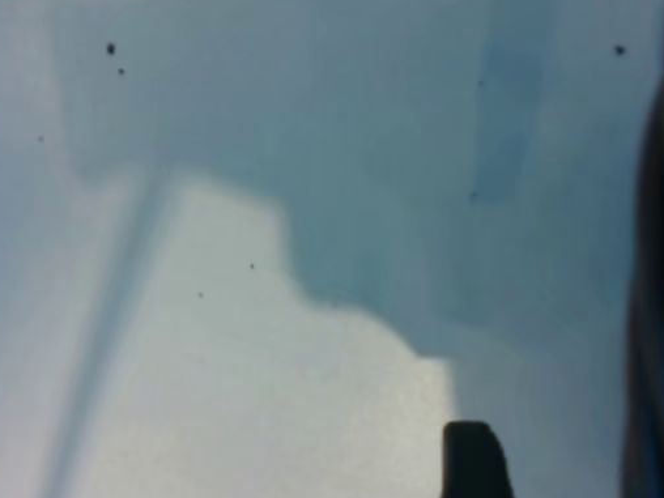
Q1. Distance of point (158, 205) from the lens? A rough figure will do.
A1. approx. 126 mm

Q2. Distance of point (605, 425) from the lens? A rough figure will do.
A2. approx. 133 mm

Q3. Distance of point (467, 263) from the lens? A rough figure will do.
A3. approx. 125 mm

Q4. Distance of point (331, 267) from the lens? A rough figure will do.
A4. approx. 127 mm

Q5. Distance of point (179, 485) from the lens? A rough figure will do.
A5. approx. 147 mm

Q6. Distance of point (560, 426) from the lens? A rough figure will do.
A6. approx. 134 mm

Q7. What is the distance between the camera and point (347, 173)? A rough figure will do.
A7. approx. 120 mm

